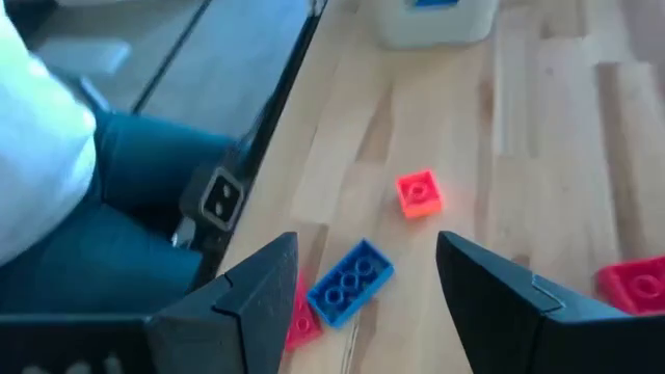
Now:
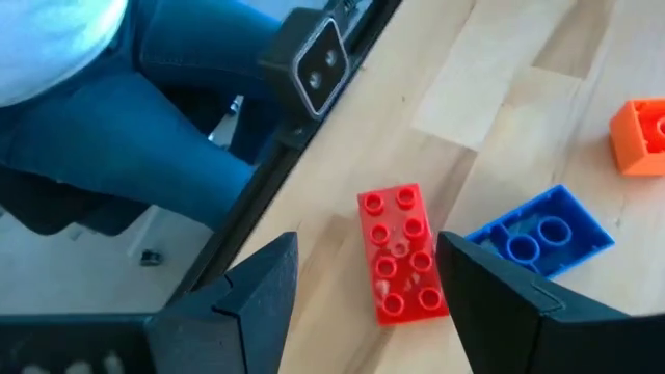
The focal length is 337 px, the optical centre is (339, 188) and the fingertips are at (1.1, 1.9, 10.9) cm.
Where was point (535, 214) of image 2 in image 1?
[355, 258]
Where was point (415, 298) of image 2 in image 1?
[295, 325]
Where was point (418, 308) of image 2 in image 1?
[297, 331]
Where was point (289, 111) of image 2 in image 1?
[210, 228]
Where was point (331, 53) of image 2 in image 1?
[226, 189]
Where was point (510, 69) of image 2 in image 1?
[344, 164]
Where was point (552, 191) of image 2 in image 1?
[361, 242]
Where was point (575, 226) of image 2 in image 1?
[374, 261]
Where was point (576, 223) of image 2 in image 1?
[375, 259]
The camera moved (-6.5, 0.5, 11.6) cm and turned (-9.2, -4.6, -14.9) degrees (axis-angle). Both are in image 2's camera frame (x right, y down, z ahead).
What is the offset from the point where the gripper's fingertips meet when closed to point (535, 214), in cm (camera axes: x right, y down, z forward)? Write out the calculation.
Match in image 1: (355, 258)
Lens distortion: small
Without the rotation = (355, 258) rotated by (9.2, 4.6, 14.9) degrees = (370, 209)
Parallax in x = 370 - 535 = -165 px
Pixels from centre = 370 - 339 = 31 px
Depth = (focal length * move right - pixels from centre * move ahead) / parallax = (337 * (-6.5) - 31 * 11.6) / (-165) = (-2190.5 - 359.6) / (-165) = -2550.1 / (-165) = 15.5 cm
Right of the camera = (x - centre x) * depth / focal length = (535 - 339) * 15.5 / 337 = 9.0 cm
Down from the camera = (y - centre y) * depth / focal length = (214 - 188) * 15.5 / 337 = 1.2 cm
Offset = (right, down, depth) - fingertips = (9.0, 1.2, 15.5) - (1.1, 1.9, 10.9) = (7.9, -0.7, 4.6) cm
Would closing now pinch that exact spot? no
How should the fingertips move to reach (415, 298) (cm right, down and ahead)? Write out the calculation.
Match in image 1: (295, 325)
Lens distortion: small
Without the rotation = (295, 325) rotated by (9.2, 4.6, 14.9) degrees = (298, 253)
Parallax in x = 298 - 415 = -117 px
Pixels from centre = 298 - 339 = -41 px
Depth = (focal length * move right - pixels from centre * move ahead) / parallax = (337 * (-6.5) - (-41) * 11.6) / (-117) = (-2190.5 - (-475.6)) / (-117) = -1714.9 / (-117) = 14.7 cm
Right of the camera = (x - centre x) * depth / focal length = (415 - 339) * 14.7 / 337 = 3.3 cm
Down from the camera = (y - centre y) * depth / focal length = (298 - 188) * 14.7 / 337 = 4.8 cm
Offset = (right, down, depth) - fingertips = (3.3, 4.8, 14.7) - (1.1, 1.9, 10.9) = (2.2, 2.9, 3.8) cm
Would closing now pinch that exact spot? no
